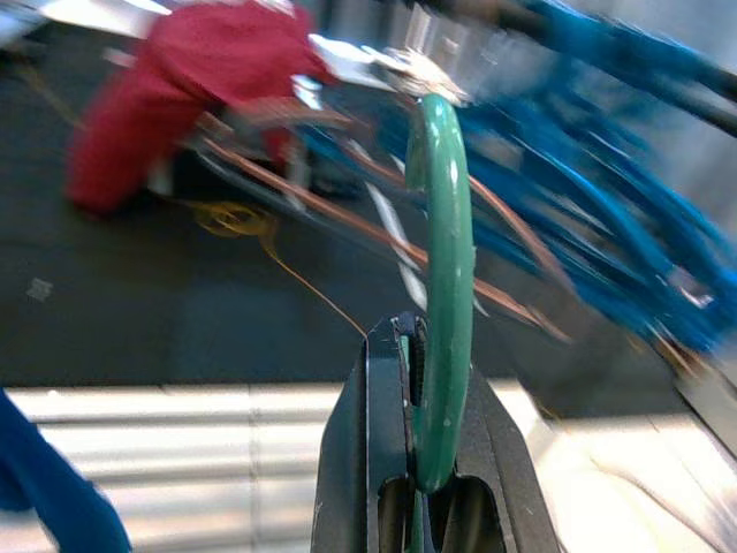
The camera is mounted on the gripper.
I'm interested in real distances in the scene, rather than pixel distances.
Kindly provide the distance between pixel (373, 480) and pixel (465, 206).
4.0 centimetres
Kindly provide the distance between pixel (361, 396) and pixel (491, 444).
2.2 centimetres
Kindly provide the distance between pixel (442, 528) and pixel (542, 508).
1.5 centimetres
Where along the depth axis is pixel (373, 480), counting from the camera?
6.6 centimetres
Check: pixel (465, 206) nearer than 20 centimetres to camera? Reply YES or NO.
YES
Report the depth value at pixel (442, 528).
6.8 centimetres
Tell me how far into the scene pixel (491, 444) sits, measured from the camera.
6.9 centimetres
